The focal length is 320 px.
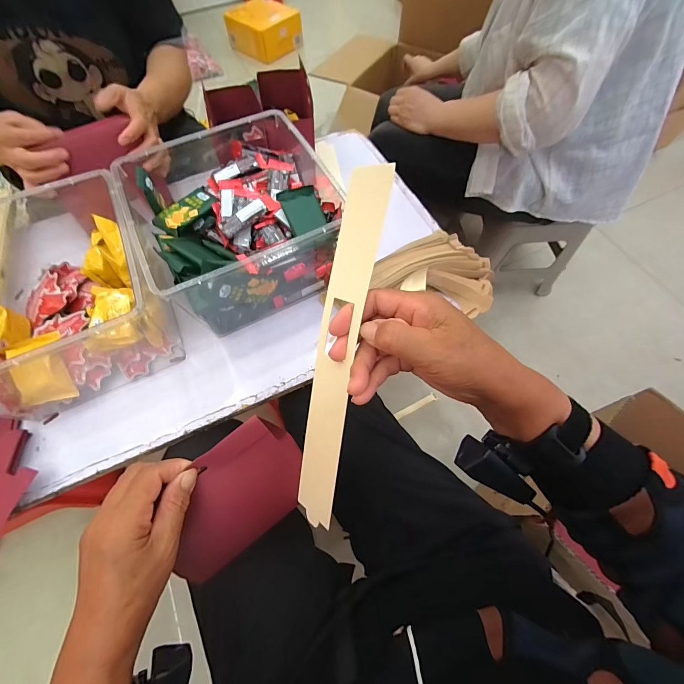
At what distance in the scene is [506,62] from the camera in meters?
0.566

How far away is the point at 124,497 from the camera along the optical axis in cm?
26.7

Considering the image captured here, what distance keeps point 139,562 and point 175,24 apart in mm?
933

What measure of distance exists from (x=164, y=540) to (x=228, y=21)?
2.279m

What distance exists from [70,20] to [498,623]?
103.5 centimetres

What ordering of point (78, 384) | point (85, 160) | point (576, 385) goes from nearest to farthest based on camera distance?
point (78, 384) → point (85, 160) → point (576, 385)

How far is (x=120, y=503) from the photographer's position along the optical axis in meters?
0.262

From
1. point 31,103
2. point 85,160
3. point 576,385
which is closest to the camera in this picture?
point 85,160

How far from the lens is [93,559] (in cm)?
24.4

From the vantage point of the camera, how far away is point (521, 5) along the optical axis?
20.05 inches

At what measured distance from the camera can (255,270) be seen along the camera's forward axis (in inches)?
15.56

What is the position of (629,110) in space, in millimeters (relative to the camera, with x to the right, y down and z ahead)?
(499, -402, 557)

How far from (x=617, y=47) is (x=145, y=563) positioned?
838 millimetres

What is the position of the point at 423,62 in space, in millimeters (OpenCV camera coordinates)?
(244, -840, 966)

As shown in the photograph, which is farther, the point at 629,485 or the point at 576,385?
the point at 576,385

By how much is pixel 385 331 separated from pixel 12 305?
61.9cm

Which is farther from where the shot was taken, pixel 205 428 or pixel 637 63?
pixel 637 63

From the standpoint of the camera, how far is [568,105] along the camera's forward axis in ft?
1.611

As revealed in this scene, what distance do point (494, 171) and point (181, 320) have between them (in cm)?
66.2

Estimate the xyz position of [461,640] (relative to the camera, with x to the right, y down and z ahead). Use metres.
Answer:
(0.119, 0.296, 0.319)

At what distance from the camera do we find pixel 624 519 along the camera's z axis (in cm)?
24.3

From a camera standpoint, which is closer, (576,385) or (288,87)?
(288,87)

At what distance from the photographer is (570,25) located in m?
0.443
